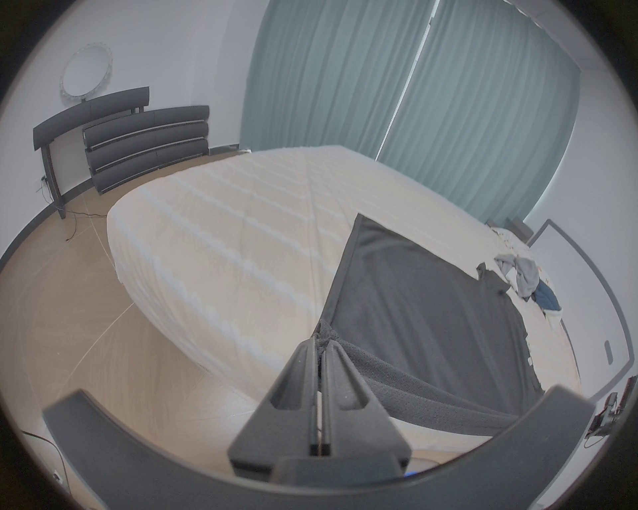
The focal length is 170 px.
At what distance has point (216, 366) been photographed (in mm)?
205

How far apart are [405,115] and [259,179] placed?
152.4 centimetres

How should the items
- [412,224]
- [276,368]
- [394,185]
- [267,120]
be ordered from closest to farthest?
[276,368] → [412,224] → [394,185] → [267,120]

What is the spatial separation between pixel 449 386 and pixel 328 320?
0.186 meters

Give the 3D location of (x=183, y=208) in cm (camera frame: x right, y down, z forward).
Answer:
(-24.2, -8.5, 25.7)

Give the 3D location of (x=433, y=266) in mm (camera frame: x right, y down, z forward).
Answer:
(256, 26, 338)

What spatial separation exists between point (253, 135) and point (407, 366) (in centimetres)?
248.1

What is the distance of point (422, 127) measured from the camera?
111.8 cm

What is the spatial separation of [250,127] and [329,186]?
204.6 centimetres

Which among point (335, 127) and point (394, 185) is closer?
point (394, 185)

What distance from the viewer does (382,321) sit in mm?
209

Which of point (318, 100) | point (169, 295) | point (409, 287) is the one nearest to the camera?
point (169, 295)

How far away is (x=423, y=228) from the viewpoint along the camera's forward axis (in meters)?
0.492

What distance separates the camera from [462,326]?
0.239 metres

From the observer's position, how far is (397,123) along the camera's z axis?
1.185 metres

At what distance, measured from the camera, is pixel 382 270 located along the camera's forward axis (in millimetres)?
282

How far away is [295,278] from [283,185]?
0.291m

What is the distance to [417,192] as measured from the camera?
34.32 inches

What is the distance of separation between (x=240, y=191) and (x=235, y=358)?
1.060ft

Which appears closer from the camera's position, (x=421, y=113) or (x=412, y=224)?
(x=412, y=224)

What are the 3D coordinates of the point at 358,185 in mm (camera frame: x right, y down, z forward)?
(147, -251, 591)

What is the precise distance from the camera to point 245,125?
1.741 meters

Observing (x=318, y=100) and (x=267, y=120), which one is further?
(x=267, y=120)
